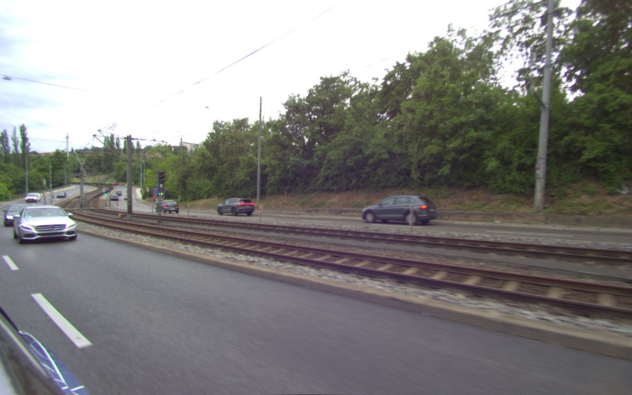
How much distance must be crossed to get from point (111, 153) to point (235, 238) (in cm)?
1880

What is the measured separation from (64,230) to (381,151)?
62.4 feet

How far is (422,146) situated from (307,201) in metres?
11.6

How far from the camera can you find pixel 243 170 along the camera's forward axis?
4219 centimetres

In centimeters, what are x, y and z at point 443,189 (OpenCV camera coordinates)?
(867, -47, 2157)

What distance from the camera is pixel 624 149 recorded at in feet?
51.1

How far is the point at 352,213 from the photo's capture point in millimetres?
25081

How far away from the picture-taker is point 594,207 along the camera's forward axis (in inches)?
601

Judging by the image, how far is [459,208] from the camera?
19.4 meters

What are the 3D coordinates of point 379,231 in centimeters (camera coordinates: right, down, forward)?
(283, 143, 1364)

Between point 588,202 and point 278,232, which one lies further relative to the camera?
point 588,202

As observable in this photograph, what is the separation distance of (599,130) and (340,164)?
15.8 meters

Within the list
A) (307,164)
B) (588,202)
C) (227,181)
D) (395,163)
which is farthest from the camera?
(227,181)

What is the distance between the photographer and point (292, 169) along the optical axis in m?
30.1

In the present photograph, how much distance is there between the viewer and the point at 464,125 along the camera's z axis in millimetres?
19453

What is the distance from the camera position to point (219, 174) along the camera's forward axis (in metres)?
45.6

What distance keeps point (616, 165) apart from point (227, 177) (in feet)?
128

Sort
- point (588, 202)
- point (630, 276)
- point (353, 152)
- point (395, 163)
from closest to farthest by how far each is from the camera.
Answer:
point (630, 276) < point (588, 202) < point (395, 163) < point (353, 152)

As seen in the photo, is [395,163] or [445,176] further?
[395,163]

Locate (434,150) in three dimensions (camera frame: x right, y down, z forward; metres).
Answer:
(7.64, -2.75, 20.41)

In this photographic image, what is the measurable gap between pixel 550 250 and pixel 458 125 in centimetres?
1415

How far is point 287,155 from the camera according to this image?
1291 inches

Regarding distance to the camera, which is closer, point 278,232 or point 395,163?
point 278,232
